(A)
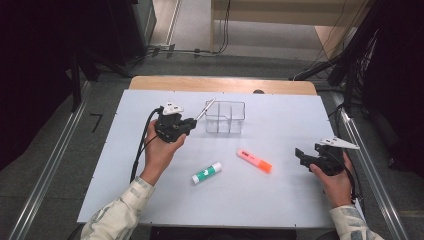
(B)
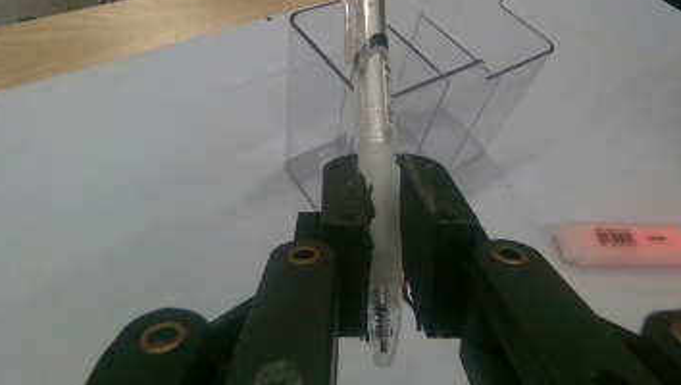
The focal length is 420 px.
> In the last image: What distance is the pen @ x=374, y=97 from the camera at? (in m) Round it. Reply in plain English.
The distance from the camera to the pen @ x=374, y=97 is 0.12 metres.
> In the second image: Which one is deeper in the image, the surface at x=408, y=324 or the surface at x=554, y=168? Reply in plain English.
As for the surface at x=554, y=168 and the surface at x=408, y=324, the farther away is the surface at x=554, y=168.
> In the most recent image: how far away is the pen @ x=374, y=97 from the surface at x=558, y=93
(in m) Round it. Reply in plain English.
A string stretched from the surface at x=558, y=93 to the pen @ x=374, y=97 would measure 0.28 metres.
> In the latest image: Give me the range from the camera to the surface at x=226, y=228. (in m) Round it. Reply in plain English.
The distance from the camera to the surface at x=226, y=228 comes out to 0.23 metres.
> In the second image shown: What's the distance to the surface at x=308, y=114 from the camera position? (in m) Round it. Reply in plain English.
From the lens, the surface at x=308, y=114 is about 0.20 metres away.
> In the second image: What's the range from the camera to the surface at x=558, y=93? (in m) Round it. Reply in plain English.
The distance from the camera to the surface at x=558, y=93 comes out to 0.33 metres.
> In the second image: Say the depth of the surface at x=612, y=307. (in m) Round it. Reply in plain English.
The z-distance from the camera to the surface at x=612, y=307 is 0.23 metres.
